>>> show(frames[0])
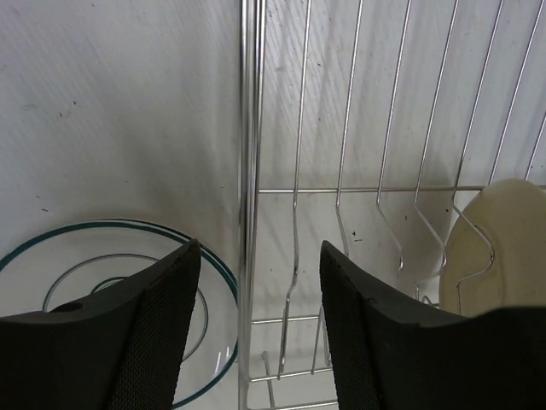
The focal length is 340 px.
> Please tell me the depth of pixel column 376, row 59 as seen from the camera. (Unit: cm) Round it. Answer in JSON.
{"result_cm": 22}
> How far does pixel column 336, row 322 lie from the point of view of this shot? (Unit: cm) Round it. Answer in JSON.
{"result_cm": 11}
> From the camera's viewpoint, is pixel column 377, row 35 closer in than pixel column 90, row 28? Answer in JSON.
{"result": false}
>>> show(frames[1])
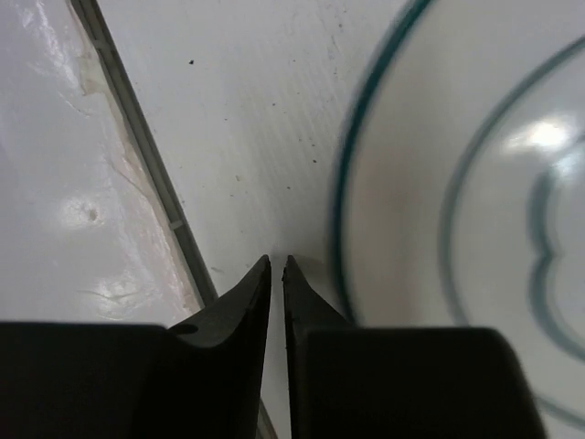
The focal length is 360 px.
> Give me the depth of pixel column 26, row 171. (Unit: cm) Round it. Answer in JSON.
{"result_cm": 21}
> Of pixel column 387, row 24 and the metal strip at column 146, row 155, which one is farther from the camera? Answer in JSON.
{"result": "metal strip at column 146, row 155"}
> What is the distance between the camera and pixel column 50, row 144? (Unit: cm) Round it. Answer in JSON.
{"result_cm": 19}
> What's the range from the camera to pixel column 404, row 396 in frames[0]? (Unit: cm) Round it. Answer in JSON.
{"result_cm": 6}
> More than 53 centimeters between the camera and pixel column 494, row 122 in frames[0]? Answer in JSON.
{"result": false}
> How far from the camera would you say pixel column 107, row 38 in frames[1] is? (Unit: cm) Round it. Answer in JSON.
{"result_cm": 16}
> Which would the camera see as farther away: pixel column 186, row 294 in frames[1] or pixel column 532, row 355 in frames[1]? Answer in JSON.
{"result": "pixel column 186, row 294 in frames[1]"}
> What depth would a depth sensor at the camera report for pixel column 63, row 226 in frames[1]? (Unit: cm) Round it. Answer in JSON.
{"result_cm": 20}
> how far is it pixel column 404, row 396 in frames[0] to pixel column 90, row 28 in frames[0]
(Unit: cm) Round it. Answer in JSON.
{"result_cm": 22}
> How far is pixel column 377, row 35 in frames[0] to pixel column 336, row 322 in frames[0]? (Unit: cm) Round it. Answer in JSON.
{"result_cm": 19}
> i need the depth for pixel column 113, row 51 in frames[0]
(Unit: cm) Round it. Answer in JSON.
{"result_cm": 19}
